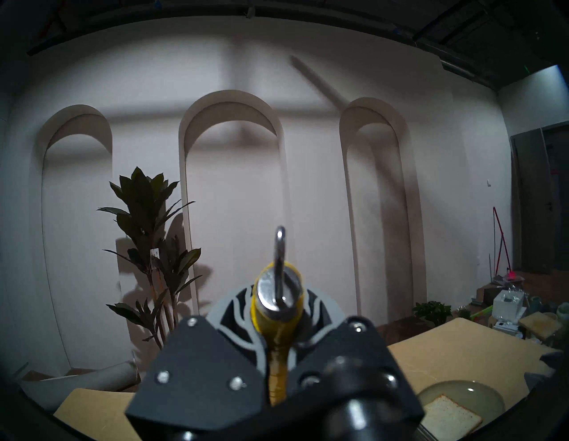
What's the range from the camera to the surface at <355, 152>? Approximately 6.7 ft.
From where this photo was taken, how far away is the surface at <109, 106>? Approximately 4.6 ft.
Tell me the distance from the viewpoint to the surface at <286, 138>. Approximately 5.6 ft.
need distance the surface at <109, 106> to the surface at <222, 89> Approximately 2.9 ft.
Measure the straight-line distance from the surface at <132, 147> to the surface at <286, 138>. Approximately 3.8 ft.
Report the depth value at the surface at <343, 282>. Approximately 5.8 ft.
